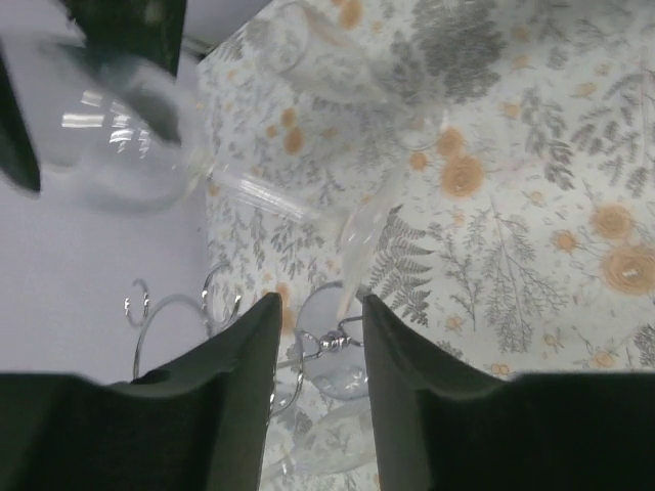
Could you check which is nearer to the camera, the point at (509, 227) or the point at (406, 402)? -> point at (406, 402)
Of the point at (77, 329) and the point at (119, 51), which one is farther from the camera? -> point at (77, 329)
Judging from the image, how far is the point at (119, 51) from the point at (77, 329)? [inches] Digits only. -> 19.1
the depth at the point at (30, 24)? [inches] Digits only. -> 22.8
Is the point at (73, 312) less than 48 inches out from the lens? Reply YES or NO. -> YES
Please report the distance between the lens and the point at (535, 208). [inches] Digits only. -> 14.5
